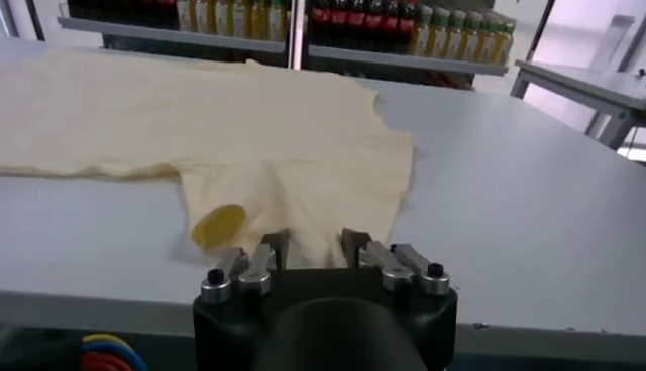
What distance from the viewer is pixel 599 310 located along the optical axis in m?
0.218

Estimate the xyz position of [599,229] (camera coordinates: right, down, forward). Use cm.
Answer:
(24.9, 3.6, 30.3)

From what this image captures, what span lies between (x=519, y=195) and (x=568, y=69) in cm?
123.0

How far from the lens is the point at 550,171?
1.254ft

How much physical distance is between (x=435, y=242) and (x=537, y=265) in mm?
78

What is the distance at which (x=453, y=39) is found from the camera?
1417mm

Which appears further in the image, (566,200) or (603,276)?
(566,200)

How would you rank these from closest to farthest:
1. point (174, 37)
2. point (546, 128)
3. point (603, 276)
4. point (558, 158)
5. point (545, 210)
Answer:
point (603, 276), point (545, 210), point (558, 158), point (546, 128), point (174, 37)

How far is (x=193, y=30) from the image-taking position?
4.470 feet

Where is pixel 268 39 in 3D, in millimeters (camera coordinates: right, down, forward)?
(-240, -620, 1382)

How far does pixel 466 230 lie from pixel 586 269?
9.1 centimetres

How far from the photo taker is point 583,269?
25.2cm

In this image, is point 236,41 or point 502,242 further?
point 236,41

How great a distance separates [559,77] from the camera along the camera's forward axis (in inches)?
42.92

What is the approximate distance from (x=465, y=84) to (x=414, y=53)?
0.354 m

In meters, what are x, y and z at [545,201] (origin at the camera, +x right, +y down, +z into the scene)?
(0.216, 0.011, 0.329)

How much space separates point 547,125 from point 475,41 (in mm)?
1072

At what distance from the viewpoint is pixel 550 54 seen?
2034 mm

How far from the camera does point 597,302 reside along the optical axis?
0.734ft

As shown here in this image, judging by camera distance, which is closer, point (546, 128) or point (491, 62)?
point (546, 128)

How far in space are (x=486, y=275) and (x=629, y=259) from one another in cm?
14.3

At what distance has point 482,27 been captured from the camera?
4.581ft

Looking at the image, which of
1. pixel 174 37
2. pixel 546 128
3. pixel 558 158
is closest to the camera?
pixel 558 158
